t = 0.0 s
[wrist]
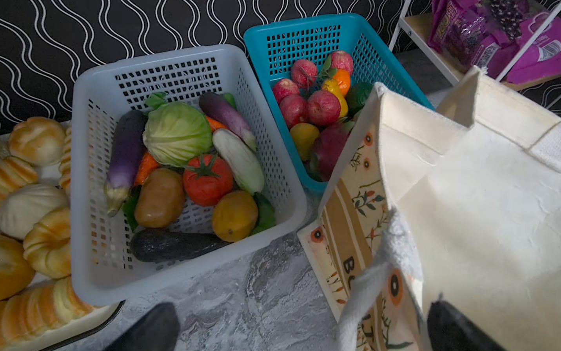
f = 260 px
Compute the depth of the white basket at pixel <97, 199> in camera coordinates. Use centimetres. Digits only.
36.2
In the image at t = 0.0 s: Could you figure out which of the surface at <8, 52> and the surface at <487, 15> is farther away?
surface at <8, 52>
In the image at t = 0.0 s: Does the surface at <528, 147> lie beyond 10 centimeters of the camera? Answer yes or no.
yes
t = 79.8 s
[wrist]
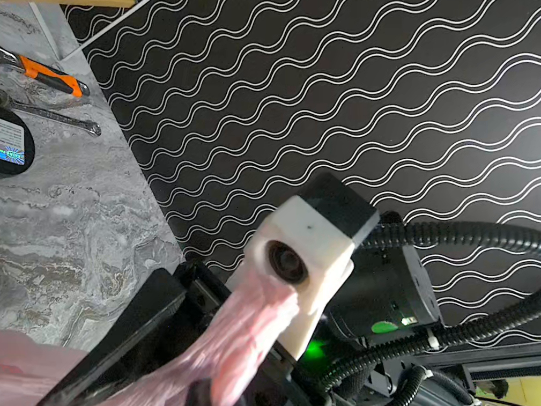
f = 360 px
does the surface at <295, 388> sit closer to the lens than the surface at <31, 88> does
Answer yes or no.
yes
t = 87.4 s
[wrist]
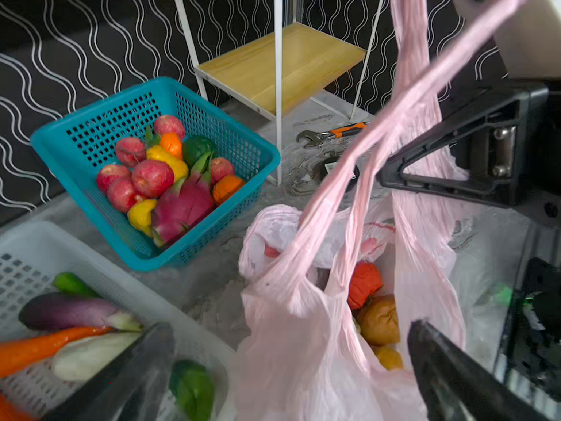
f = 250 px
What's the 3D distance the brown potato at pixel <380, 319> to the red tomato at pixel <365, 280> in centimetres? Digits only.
4.6
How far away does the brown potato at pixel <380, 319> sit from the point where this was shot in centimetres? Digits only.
29.6
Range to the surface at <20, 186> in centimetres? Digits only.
45.9
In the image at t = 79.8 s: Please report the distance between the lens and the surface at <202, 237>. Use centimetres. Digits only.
72.8
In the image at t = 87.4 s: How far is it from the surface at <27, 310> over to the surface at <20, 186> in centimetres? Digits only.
24.8
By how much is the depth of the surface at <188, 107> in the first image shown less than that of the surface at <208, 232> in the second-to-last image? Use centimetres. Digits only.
29.6
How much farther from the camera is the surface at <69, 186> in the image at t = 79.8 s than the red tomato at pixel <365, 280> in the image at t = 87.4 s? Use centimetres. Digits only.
15.2
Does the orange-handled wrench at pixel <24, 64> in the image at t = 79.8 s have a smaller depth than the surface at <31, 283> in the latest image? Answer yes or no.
no
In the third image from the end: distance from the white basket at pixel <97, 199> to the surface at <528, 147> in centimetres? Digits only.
47.3
